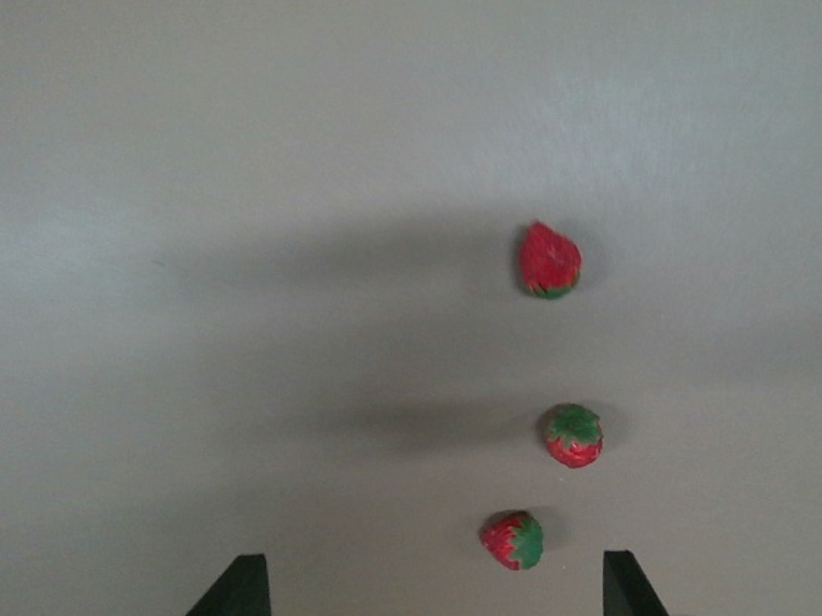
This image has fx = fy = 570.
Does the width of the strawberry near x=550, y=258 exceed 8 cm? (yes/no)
no
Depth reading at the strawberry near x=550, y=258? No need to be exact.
Looks like 28 cm.
